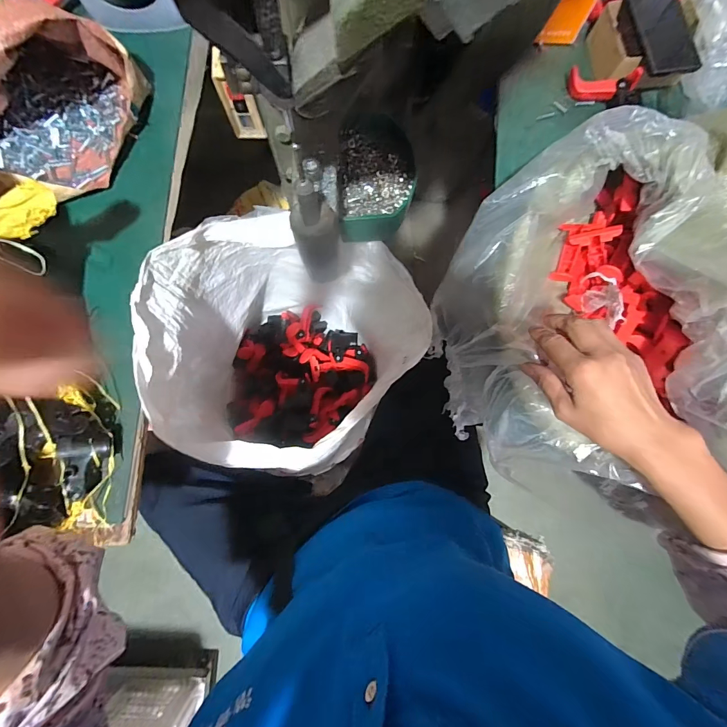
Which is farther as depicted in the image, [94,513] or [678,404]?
[94,513]

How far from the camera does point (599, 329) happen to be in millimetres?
322

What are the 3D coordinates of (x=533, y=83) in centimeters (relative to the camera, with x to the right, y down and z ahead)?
(23.3, -38.4, 49.7)

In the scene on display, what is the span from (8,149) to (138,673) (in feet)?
3.306

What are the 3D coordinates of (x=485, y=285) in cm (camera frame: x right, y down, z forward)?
(13.9, -8.9, 41.4)

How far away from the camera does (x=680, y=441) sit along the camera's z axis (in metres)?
0.280

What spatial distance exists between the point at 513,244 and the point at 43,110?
0.592m

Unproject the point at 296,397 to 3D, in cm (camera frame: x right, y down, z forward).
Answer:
(-13.5, 7.0, 73.5)

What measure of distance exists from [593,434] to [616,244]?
28.1cm

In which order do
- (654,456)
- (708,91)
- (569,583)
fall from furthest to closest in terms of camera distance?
1. (569,583)
2. (708,91)
3. (654,456)

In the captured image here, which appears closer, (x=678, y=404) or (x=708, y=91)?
(x=678, y=404)

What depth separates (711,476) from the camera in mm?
273

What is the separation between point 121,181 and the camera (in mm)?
464

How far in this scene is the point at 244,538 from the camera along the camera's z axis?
1.610 feet

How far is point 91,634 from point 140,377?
0.792ft

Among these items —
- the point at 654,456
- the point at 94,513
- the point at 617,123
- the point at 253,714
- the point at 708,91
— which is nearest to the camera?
the point at 253,714

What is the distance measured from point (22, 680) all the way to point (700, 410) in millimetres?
507

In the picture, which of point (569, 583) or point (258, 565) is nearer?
point (258, 565)

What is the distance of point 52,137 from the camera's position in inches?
17.75

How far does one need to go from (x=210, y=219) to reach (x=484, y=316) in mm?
344

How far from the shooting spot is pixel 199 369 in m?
0.568

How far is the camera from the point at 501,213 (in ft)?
1.394

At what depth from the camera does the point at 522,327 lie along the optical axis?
0.420 meters
